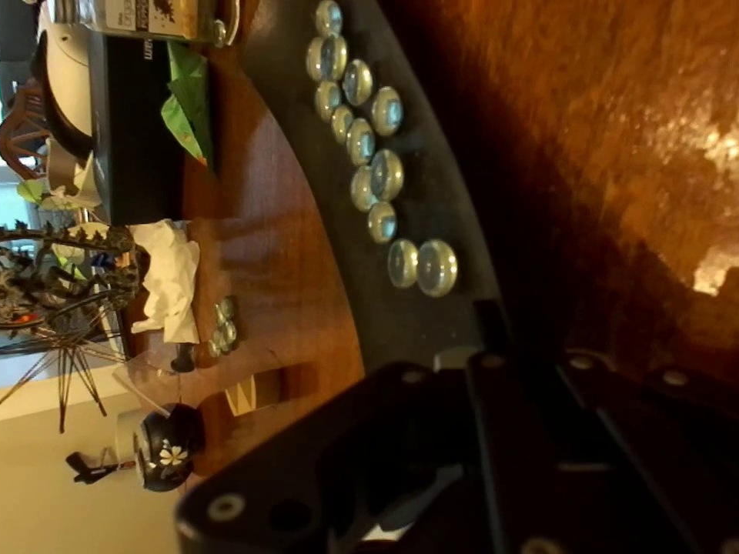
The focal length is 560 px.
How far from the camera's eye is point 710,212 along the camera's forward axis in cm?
13.8

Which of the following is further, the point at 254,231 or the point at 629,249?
the point at 254,231

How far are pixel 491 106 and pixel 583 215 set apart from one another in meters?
0.054

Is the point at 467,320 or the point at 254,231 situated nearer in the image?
the point at 467,320

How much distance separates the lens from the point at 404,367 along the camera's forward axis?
0.122 m

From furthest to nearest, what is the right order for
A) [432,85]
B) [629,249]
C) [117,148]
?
1. [117,148]
2. [432,85]
3. [629,249]

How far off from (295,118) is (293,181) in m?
0.074

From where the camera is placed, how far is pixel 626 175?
15.7 centimetres

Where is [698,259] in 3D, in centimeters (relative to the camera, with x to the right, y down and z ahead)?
(8.5, -0.4, 14.2)

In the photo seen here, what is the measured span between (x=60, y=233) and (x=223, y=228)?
22.8cm

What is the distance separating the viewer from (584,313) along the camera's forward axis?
0.175 meters

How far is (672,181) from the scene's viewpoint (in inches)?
5.72

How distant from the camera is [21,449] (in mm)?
1886

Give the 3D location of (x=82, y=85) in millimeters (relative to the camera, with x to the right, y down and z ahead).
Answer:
(-282, -190, 574)

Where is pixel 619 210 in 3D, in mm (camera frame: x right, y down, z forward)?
(72, -19, 160)

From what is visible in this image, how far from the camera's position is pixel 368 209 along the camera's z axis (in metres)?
0.217

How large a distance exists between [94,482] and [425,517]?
223.2cm

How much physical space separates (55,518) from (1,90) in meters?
3.772

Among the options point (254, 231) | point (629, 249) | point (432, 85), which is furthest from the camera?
point (254, 231)

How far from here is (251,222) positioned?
0.421 meters

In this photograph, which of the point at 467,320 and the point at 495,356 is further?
the point at 467,320

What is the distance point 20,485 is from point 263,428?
1883 mm

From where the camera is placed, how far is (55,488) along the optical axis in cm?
195.2
